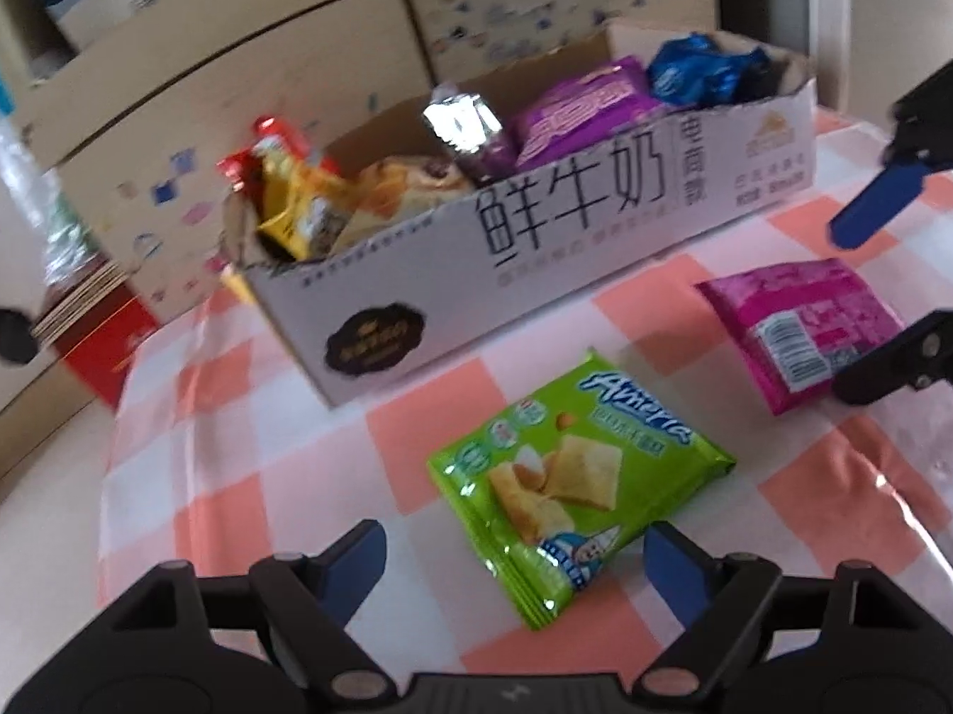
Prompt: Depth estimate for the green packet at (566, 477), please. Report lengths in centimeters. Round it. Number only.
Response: 16

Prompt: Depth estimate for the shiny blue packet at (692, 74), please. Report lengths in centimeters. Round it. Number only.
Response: 22

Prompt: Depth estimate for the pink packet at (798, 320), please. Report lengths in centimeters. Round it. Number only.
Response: 17

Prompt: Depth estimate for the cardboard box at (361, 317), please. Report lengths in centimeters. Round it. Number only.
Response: 19

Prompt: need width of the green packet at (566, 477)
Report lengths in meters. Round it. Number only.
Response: 0.08

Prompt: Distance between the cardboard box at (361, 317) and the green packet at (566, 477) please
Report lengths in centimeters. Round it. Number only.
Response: 10

